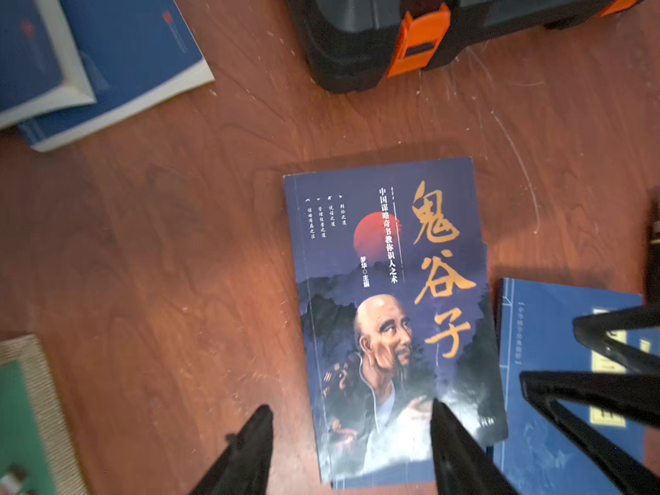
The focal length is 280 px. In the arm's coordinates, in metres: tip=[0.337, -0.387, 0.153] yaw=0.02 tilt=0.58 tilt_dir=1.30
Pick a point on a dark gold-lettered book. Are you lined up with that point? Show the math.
Dark gold-lettered book: at (389, 246)
Where the gripper would land: (326, 338)
Offset right in the picture ≈ 0.046 m
Offset up in the picture ≈ 0.065 m
Picture right, in the arm's axes = (cos(yaw), sin(yaw)) = (cos(0.02), sin(0.02)) = (1.000, 0.020)
Picture up, in the arm's axes = (-sin(yaw), cos(yaw)) = (-0.020, 1.000)
Move = offset right · picture right + offset up · picture up = 0.046 · (1.000, 0.020) + 0.065 · (-0.020, 1.000) = (0.045, 0.066) m
Target = tip + move = (0.337, -0.387) + (0.045, 0.066) = (0.382, -0.321) m
Distance to move = √(0.045² + 0.066²) = 0.080 m
Lined up (within 0.02 m)? 0.080 ≥ 0.02, so no
